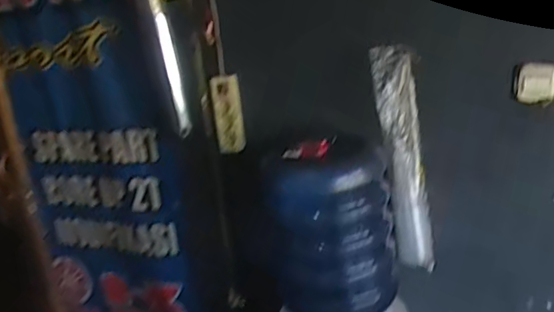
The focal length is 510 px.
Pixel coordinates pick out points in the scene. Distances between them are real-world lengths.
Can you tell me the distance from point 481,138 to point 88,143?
101.4 cm

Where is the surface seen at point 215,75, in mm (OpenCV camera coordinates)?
(-145, -189, 1197)

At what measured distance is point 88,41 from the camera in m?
1.269

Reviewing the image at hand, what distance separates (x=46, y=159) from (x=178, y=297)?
0.556m

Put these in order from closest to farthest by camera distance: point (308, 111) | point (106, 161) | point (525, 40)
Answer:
point (525, 40) → point (308, 111) → point (106, 161)

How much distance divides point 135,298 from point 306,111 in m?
0.756

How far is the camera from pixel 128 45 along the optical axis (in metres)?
1.370

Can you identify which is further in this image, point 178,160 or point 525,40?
point 178,160

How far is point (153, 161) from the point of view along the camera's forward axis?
1359mm

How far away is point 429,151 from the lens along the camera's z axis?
1093mm

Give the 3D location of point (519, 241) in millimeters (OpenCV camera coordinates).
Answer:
(535, 189, 1121)

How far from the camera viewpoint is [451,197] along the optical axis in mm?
1121

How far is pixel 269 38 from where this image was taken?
119.6cm

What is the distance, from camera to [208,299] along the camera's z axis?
4.665 feet

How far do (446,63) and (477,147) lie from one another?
0.190 metres

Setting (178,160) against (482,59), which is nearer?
(482,59)

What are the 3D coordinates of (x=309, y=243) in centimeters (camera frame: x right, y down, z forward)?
(7.0, 18.4, 107.7)

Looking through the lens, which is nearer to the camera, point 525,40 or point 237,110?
point 525,40

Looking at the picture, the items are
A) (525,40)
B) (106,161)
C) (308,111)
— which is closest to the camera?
(525,40)

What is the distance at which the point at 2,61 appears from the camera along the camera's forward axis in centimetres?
132.2

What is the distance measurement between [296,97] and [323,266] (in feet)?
1.261

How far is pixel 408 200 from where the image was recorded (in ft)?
3.576

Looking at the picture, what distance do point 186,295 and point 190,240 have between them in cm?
17.2
